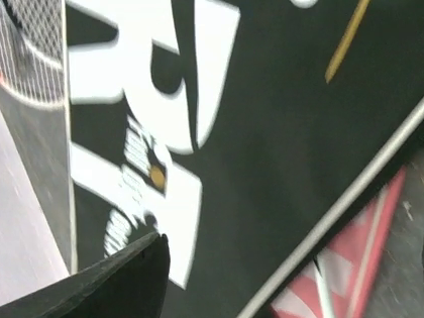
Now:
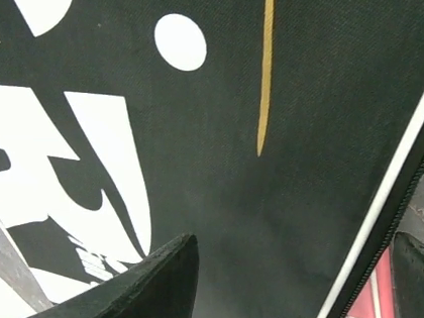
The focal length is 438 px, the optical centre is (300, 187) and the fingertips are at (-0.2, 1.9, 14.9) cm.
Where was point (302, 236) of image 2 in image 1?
[334, 152]
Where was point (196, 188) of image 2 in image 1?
[265, 96]
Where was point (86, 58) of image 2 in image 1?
out of view
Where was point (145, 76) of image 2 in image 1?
out of view
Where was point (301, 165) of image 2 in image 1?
[354, 93]
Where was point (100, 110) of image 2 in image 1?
[217, 12]
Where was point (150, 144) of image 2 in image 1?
[244, 52]
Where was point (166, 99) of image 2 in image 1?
[272, 20]
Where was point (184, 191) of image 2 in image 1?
[254, 96]
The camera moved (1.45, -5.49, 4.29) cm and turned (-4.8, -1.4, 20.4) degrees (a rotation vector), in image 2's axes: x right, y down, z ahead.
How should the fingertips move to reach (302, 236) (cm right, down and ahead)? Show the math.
Same point in image 1: (334, 152)
Lens distortion: small
Corrected for the turn = (334, 152) rotated by (4.8, 1.4, -20.4) degrees = (324, 104)
Shift in y = 104 − 236 = -132 px
Pixels from centre = 104 − 187 = -83 px
Depth = (focal length × move down − pixels from centre × move ahead) ÷ shift = (438 × (-5.49) − (-83) × 4.29) ÷ (-132) = (-2404.62 − (-356.07)) ÷ (-132) = -2048.55 ÷ (-132) = 15.5 cm
Right of the camera = (x − centre x) × depth ÷ focal length = (302 − 300) × 15.5 ÷ 438 = 0.1 cm
Down from the camera = (y − centre y) × depth ÷ focal length = (236 − 187) × 15.5 ÷ 438 = 1.7 cm
From the fingertips = (right, down, depth) − fingertips = (0.1, 1.7, 15.5) − (-0.2, 1.9, 14.9) = (0.3, -0.2, 0.6) cm
Between the fingers? yes
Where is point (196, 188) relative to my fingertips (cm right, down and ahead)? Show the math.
Same point in image 1: (265, 96)
Lens distortion: small
Corrected for the turn = (265, 96) rotated by (4.8, 1.4, -20.4) degrees = (238, 75)
Shift in y = 75 − 188 = -113 px
Pixels from centre = 75 − 187 = -112 px
Depth = (focal length × move down − pixels from centre × move ahead) ÷ shift = (438 × (-5.49) − (-112) × 4.29) ÷ (-113) = (-2404.62 − (-480.48)) ÷ (-113) = -1924.14 ÷ (-113) = 17.0 cm
Right of the camera = (x − centre x) × depth ÷ focal length = (196 − 300) × 17.0 ÷ 438 = -4.0 cm
Down from the camera = (y − centre y) × depth ÷ focal length = (188 − 187) × 17.0 ÷ 438 = 0.0 cm
From the fingertips = (right, down, depth) − fingertips = (-4.0, 0.0, 17.0) − (-0.2, 1.9, 14.9) = (-3.8, -1.9, 2.1) cm
Between the fingers? no
